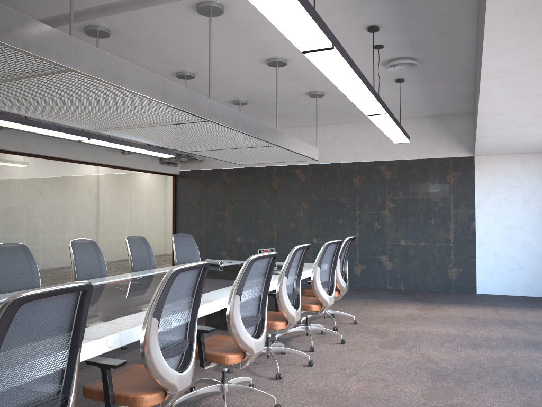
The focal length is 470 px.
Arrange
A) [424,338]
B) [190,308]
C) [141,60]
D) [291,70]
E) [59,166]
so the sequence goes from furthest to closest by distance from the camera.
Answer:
[59,166] → [291,70] → [141,60] → [424,338] → [190,308]

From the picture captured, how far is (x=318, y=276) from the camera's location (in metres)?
5.05

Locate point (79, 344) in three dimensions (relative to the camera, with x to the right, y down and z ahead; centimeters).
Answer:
(-80, 59, 197)

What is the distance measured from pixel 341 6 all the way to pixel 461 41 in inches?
66.5

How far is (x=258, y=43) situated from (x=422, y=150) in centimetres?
500

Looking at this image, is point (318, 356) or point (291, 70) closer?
point (318, 356)

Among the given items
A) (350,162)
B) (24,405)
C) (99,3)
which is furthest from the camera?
(350,162)

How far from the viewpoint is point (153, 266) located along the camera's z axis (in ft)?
21.2

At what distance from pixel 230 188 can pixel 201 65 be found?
194 inches

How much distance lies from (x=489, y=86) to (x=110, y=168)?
728 centimetres

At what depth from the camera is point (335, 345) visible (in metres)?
5.16

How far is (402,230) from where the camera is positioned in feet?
30.2

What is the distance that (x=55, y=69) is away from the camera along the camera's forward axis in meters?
2.84

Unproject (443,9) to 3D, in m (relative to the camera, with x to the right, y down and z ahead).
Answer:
(1.61, -1.82, 4.39)

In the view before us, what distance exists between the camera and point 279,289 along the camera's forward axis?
421 cm

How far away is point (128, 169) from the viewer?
9.72 m

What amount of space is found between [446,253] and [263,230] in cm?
382

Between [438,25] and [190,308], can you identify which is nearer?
[190,308]

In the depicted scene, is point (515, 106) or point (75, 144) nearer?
point (515, 106)

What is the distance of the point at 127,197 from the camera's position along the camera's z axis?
31.9 feet

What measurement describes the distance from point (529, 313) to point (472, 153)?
3162mm

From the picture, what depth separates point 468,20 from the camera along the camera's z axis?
4642mm

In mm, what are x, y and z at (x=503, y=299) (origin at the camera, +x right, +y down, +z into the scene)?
(3961, 1640, 8011)
